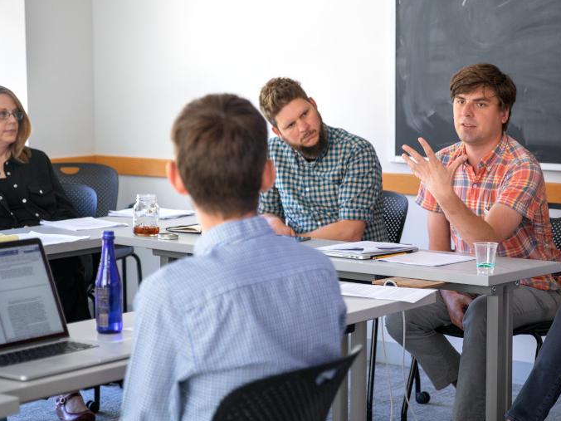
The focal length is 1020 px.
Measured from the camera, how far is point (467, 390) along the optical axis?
11.5 feet

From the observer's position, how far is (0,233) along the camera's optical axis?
3920 mm

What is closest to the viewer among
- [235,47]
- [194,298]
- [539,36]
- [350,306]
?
[194,298]

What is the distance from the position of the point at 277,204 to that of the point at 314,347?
236 centimetres

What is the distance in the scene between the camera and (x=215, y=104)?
5.98 feet

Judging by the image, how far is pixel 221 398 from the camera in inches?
70.2

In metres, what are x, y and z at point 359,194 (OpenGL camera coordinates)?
(0.31, 0.06, -3.94)

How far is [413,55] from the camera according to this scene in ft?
15.7

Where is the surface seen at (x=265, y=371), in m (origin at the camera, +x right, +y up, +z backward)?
(-0.03, -0.28, -1.79)

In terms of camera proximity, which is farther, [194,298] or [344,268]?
[344,268]

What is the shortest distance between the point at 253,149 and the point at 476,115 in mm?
2059

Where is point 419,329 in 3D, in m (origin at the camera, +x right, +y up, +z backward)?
(0.51, -0.44, -3.73)

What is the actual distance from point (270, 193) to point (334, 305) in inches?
91.1

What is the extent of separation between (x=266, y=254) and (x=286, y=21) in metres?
3.59

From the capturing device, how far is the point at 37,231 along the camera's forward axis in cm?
407

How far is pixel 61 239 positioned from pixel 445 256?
4.74ft

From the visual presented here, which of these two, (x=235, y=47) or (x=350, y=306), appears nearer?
(x=350, y=306)

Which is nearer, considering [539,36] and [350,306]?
[350,306]

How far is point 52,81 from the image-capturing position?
19.1 feet

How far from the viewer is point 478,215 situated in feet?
12.0

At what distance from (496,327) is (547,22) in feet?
5.62

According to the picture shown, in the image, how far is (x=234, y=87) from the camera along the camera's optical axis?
5487 millimetres

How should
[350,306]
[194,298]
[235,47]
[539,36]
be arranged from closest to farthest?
[194,298] → [350,306] → [539,36] → [235,47]
